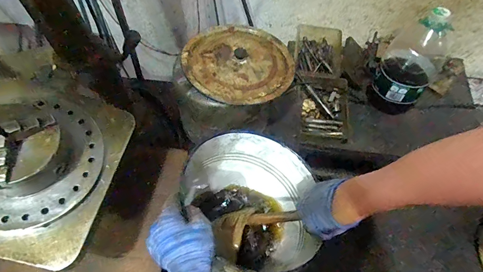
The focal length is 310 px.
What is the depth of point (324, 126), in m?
1.066
